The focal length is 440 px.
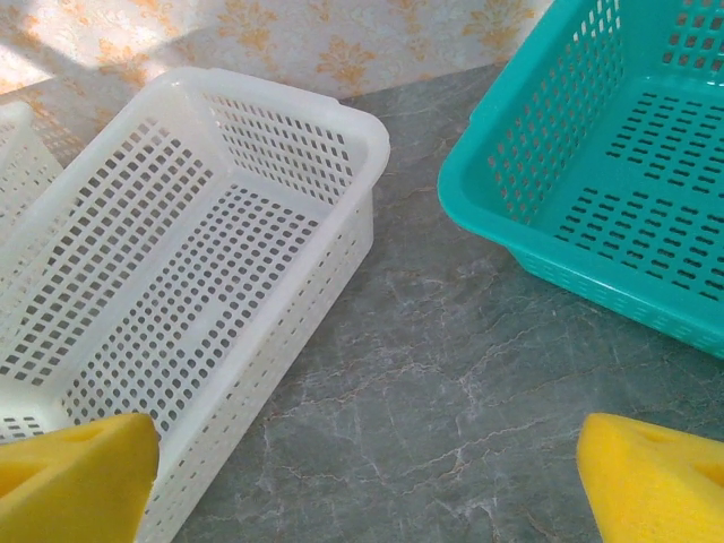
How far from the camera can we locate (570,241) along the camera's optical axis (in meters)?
0.306

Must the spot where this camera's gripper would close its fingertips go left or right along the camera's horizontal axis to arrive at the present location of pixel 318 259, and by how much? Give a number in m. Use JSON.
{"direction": "left", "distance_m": 0.027}

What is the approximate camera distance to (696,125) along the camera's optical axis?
12.38 inches

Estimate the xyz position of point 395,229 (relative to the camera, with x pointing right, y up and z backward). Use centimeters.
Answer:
(2.3, 3.2, -36.2)

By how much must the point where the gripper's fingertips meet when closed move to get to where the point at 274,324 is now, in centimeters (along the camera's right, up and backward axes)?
(-4.9, 0.6, -14.0)

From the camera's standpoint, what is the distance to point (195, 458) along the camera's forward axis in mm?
257

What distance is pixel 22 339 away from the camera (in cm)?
35.7

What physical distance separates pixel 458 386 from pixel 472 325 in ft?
0.141

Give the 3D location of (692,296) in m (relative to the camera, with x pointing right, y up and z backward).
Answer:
(0.129, -0.011, -0.173)

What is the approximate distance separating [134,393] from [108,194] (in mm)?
171

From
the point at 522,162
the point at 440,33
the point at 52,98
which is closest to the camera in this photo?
the point at 522,162

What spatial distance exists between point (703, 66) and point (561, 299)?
20.5 cm

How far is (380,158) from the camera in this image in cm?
25.9

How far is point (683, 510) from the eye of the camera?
6.4cm

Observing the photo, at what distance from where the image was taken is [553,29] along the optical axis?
26.2cm

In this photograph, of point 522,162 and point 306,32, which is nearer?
point 522,162

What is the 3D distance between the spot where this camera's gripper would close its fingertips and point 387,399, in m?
0.214

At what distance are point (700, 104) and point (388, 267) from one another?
25.9 cm

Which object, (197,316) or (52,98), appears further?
(52,98)

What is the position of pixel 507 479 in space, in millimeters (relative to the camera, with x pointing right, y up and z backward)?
(82, -123, -256)

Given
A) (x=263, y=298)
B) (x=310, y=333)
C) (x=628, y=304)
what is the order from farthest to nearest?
(x=263, y=298)
(x=310, y=333)
(x=628, y=304)

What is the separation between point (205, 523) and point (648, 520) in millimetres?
308

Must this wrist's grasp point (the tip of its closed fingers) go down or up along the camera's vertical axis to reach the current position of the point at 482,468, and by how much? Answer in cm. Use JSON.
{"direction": "down", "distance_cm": 8.5}

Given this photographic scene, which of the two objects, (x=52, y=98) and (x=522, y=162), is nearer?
(x=522, y=162)

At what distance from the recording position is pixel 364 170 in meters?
0.258

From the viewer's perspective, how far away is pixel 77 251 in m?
0.366

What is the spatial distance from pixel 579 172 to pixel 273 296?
9.56 inches
